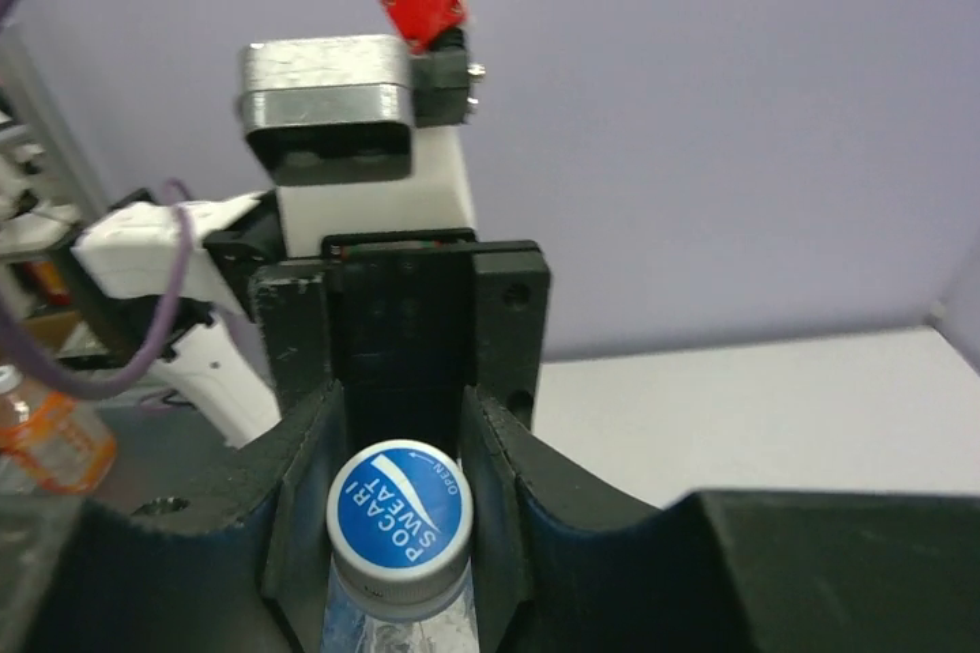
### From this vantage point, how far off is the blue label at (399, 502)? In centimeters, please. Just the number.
11.6

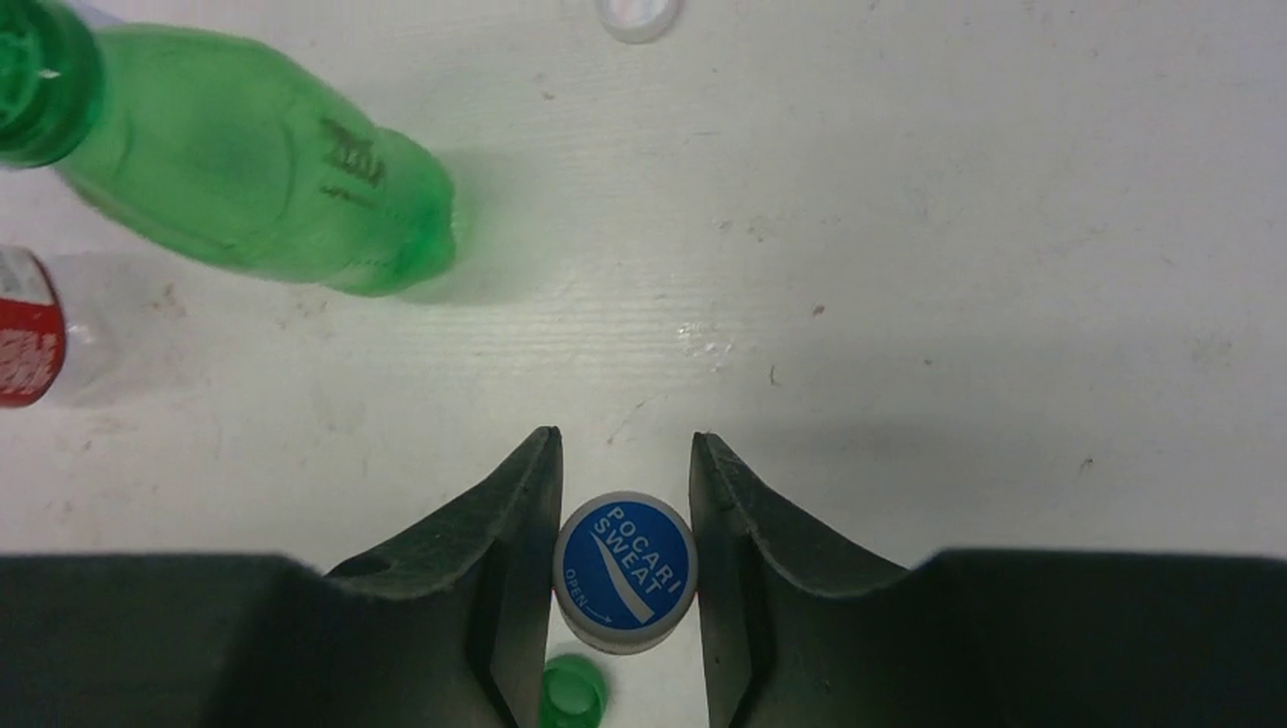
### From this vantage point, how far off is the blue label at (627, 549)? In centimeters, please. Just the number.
11.8

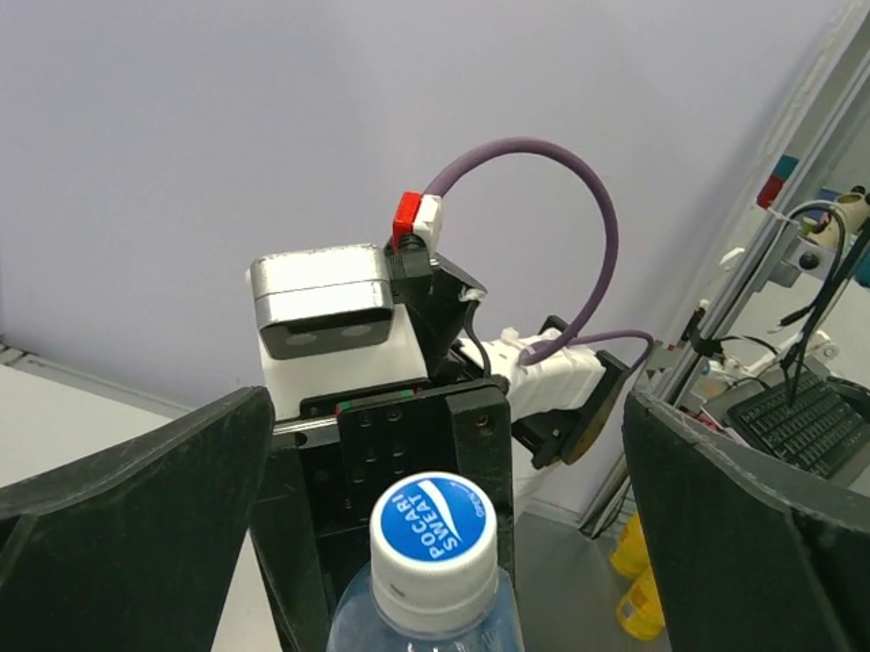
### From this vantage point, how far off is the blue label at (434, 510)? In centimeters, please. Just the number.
13.6

